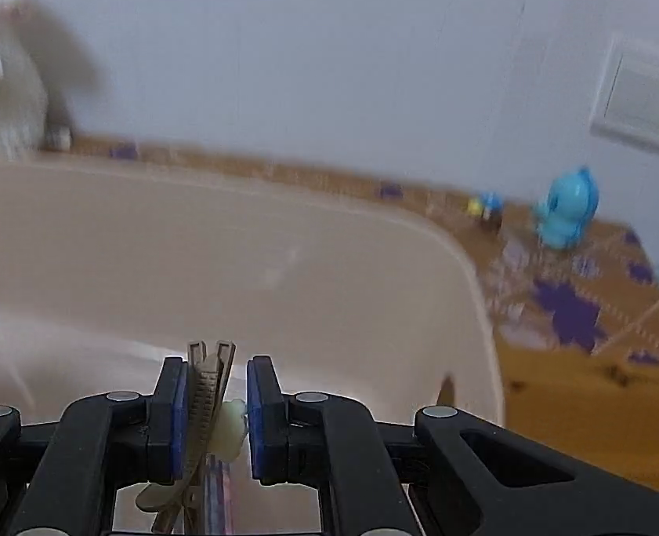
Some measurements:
Which one is less deep in the scene, the surface at (447, 39) or the tan hair clip at (203, 394)? Answer in JSON. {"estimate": "tan hair clip at (203, 394)"}
Which one is less deep in the scene, the surface at (591, 297) or the surface at (198, 130)? Answer in JSON. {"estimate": "surface at (591, 297)"}
Which one is less deep in the scene, the surface at (544, 71) or the surface at (434, 432)? Answer in JSON. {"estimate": "surface at (434, 432)"}
what is distance of the surface at (287, 30) to the camera
In inches, please. Answer in JSON. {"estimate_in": 18.6}
Distance of the surface at (526, 235) from the lens in inches? Answer in JSON. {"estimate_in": 19.6}
I want to know how far the tan hair clip at (203, 394) is from the surface at (287, 30). In inches, please. Answer in JSON. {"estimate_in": 16.3}
What's the distance between the surface at (591, 297) and the surface at (544, 71) in inches? Answer in JSON. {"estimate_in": 7.6}
